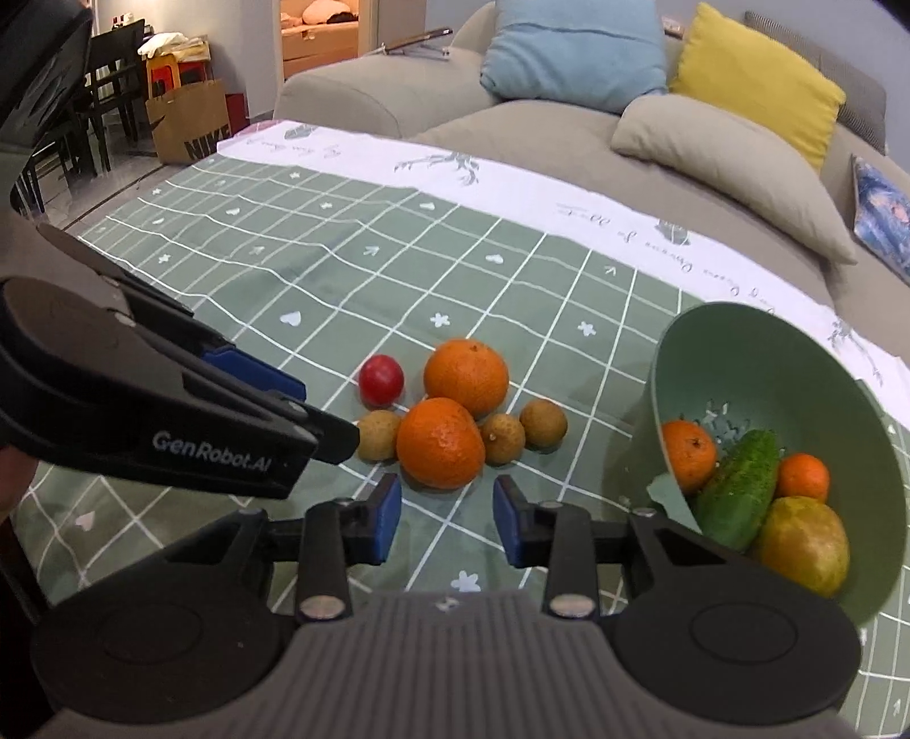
Input: Someone meant to say 'the left one' of the cucumber and the yellow-green fruit at [377, 427], as the camera sees them, but said 'the right one' by mistake. Which did they intend, the yellow-green fruit at [377, 427] or the cucumber?
Output: the yellow-green fruit
Input: To move the view from the cucumber over to the orange at [441, 450], should the camera pan right or left?
Output: left
